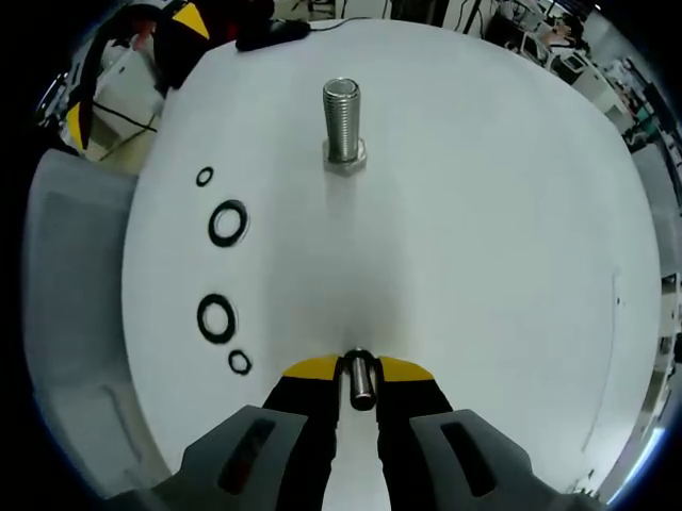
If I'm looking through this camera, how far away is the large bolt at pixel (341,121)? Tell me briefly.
The large bolt at pixel (341,121) appears at a camera distance of 10.5 cm.
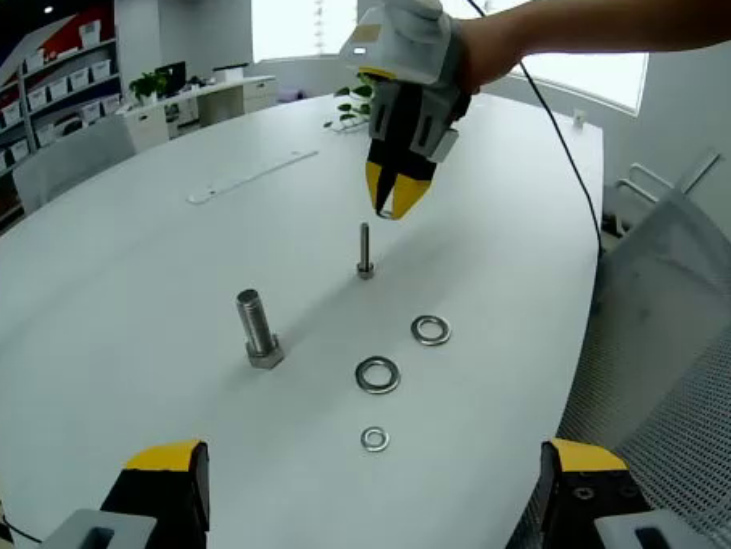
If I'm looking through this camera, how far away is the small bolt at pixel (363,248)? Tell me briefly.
The small bolt at pixel (363,248) appears at a camera distance of 33.8 cm.
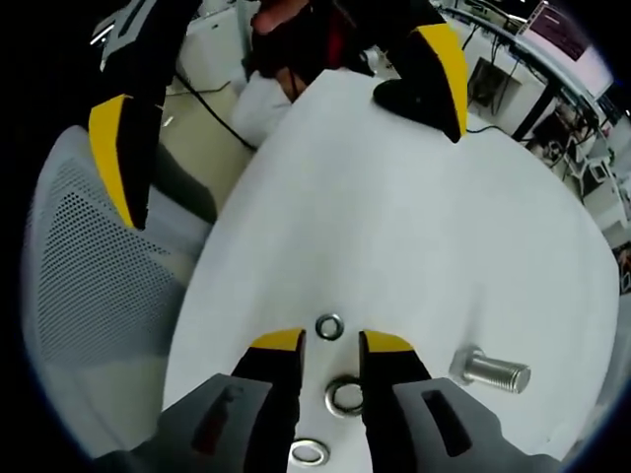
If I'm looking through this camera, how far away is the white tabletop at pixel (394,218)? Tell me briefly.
The white tabletop at pixel (394,218) appears at a camera distance of 15.8 cm.
